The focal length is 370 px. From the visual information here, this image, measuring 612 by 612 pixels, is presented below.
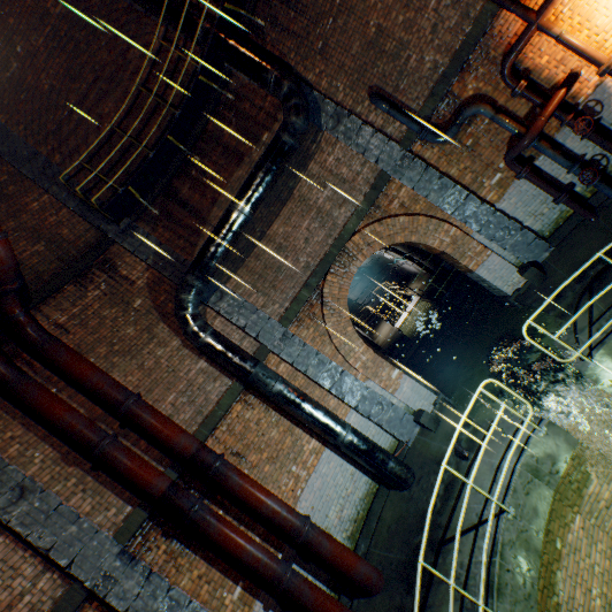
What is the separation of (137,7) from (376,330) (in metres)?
17.8

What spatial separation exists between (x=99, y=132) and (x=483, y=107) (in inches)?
382

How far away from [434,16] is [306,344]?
25.6 ft

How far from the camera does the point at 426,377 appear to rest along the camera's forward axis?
40.4 feet

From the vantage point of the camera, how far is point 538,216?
855cm

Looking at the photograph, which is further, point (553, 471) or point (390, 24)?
point (390, 24)

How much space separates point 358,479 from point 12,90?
1289cm

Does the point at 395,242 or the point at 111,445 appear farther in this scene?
the point at 395,242

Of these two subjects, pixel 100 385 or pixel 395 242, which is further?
pixel 395 242

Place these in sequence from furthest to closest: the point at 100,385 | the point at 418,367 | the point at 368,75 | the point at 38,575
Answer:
the point at 418,367
the point at 368,75
the point at 100,385
the point at 38,575

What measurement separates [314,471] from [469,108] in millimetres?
8812

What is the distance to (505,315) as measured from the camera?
9989mm

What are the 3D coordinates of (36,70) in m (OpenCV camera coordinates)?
(-6.89, -6.03, 9.33)

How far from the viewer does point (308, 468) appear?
8.72 metres

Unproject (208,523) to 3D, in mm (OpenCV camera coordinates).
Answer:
(-1749, 3931, 6908)

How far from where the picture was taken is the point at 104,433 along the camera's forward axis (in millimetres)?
7165

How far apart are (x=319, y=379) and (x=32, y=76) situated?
34.9 feet

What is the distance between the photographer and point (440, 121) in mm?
8347

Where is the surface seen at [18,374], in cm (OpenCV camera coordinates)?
(-544, 128, 721)

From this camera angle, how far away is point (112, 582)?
19.9 feet

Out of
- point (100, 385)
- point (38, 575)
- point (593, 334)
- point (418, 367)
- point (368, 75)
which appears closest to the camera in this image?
point (38, 575)

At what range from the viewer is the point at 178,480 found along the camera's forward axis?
25.3 ft

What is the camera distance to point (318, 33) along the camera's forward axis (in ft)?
27.6
